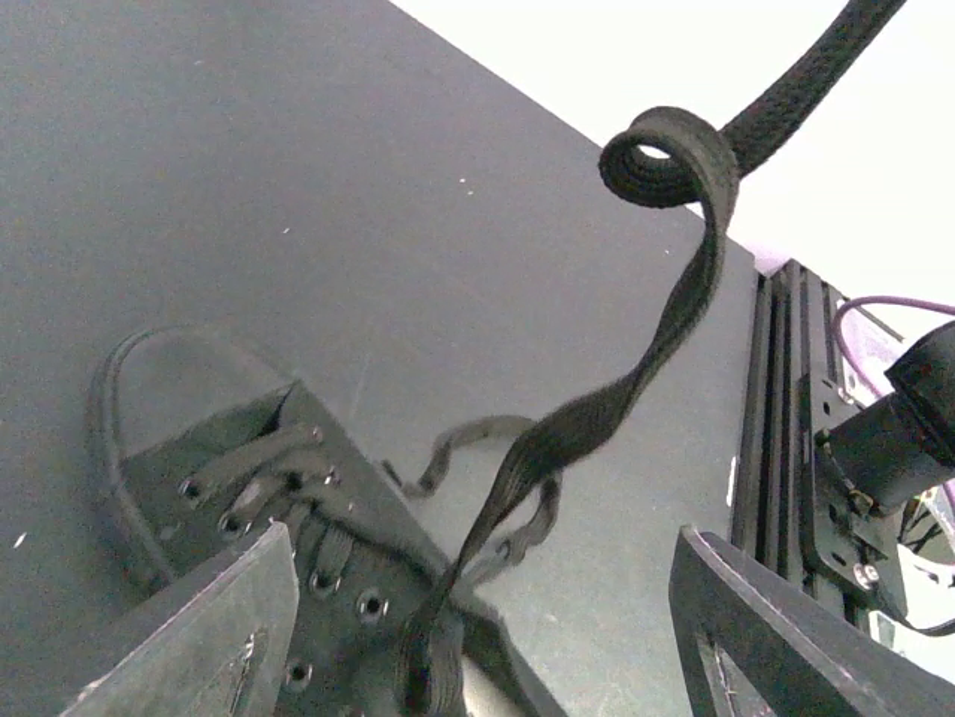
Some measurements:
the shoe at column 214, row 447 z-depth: 191 millimetres
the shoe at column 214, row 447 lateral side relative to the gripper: left
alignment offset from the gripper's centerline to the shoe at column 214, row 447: 88 millimetres to the left, 36 millimetres down
